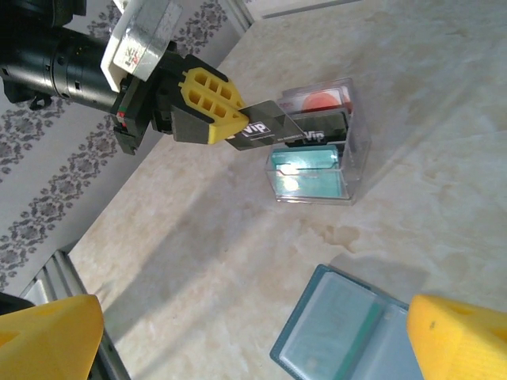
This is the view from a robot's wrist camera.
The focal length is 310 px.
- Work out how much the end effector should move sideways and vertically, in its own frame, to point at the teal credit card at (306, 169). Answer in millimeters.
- The alignment correction needed for the teal credit card at (306, 169) in the tool frame is 62 mm to the right and 60 mm down.
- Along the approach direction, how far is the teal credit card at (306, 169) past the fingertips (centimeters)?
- 26.8 cm from the fingertips.
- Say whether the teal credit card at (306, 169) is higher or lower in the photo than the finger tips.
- In the photo, the teal credit card at (306, 169) appears higher than the finger tips.
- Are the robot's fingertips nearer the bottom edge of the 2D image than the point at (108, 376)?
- No.
